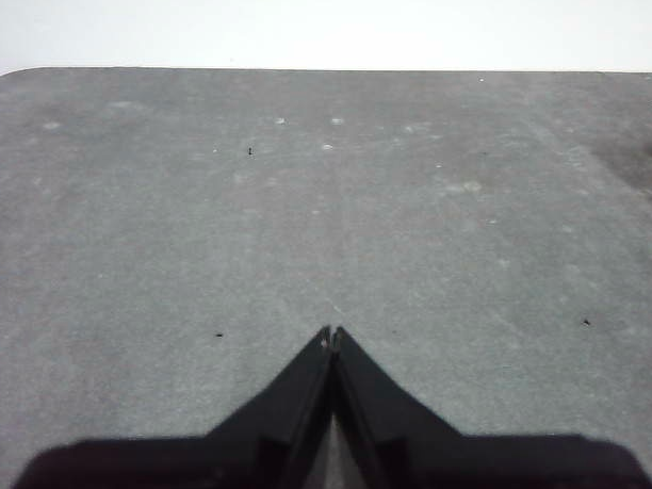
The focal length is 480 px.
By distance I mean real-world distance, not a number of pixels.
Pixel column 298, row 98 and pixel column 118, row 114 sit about 20.8 cm from each other.
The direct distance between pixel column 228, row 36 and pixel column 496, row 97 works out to 37.1 cm.
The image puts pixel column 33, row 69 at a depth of 67.4 cm.
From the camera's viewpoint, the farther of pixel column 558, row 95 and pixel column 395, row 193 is pixel column 558, row 95.
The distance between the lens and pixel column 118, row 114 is 54.7 cm.
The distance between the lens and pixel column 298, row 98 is 60.1 cm.
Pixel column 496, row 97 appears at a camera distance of 61.8 cm.
